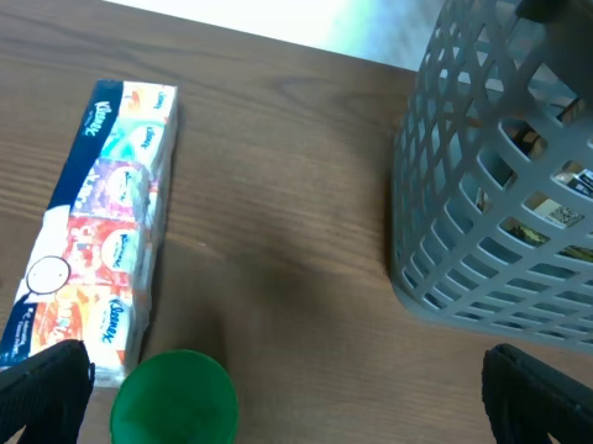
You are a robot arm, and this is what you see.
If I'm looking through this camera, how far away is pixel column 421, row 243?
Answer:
about 28.2 centimetres
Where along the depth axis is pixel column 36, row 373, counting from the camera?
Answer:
about 7.5 centimetres
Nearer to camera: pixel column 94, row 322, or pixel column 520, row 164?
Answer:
pixel column 520, row 164
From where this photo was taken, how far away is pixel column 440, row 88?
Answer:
about 27.8 centimetres
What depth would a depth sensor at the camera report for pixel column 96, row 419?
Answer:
about 26.8 centimetres
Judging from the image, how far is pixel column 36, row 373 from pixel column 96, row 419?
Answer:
about 23.6 centimetres
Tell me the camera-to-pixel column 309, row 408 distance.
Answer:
about 29.8 centimetres
